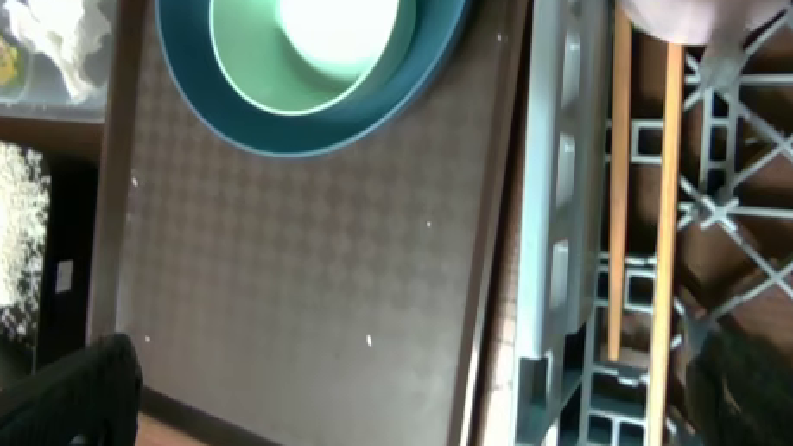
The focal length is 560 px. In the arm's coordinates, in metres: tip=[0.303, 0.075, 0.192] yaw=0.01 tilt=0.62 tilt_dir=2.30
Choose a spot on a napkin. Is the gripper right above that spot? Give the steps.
Napkin: at (56, 14)
Spot straight below the gripper: (539, 288)
Error right in the image ≈ -0.365 m
Error up in the image ≈ 0.159 m
Image right, in the arm's axes = (cos(yaw), sin(yaw)) = (cos(0.01), sin(0.01)) = (1.000, 0.010)
Image up, in the arm's axes = (-sin(yaw), cos(yaw)) = (-0.010, 1.000)
Move = error right · image right + error up · image up = -0.365 · (1.000, 0.010) + 0.159 · (-0.010, 1.000) = (-0.367, 0.155) m
New position = tip + move = (0.303, 0.075) + (-0.367, 0.155) = (-0.064, 0.230) m
Distance to move = √((-0.367)² + 0.155²) = 0.398 m
Lined up (within 0.02 m)? 0.398 ≥ 0.02, so no
